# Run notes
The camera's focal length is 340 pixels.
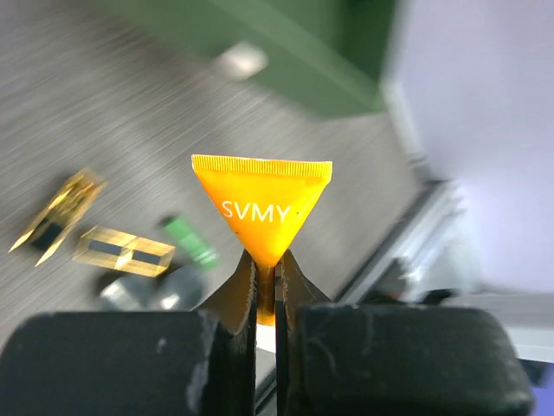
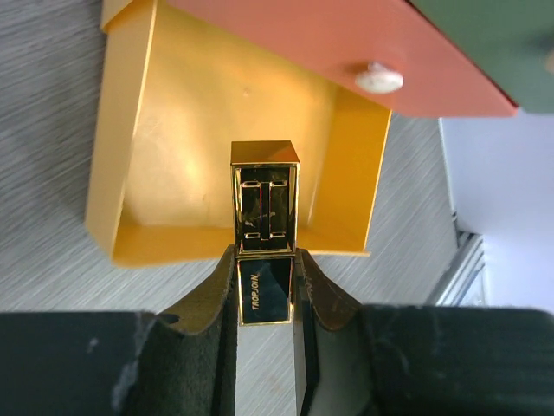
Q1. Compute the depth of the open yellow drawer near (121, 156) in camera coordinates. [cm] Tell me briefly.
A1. It's roughly 14.9 cm from the lens.

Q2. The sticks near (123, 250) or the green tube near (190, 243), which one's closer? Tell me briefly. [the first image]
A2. The sticks is closer.

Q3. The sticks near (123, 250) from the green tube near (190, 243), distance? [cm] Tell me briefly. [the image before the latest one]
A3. Close to 6.9 cm.

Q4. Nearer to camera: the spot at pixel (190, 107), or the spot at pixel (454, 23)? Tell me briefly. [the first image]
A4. The spot at pixel (190, 107) is closer to the camera.

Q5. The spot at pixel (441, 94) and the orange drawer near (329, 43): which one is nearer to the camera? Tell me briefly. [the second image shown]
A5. The orange drawer near (329, 43) sits closer.

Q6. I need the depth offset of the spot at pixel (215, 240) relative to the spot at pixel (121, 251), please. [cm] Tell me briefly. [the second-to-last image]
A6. The spot at pixel (215, 240) sits 7.0 cm further back.

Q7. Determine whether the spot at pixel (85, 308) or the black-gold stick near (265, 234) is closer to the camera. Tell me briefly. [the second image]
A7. The black-gold stick near (265, 234) is the nearer one.

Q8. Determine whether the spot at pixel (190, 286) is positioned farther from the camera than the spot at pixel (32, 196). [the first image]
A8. Yes

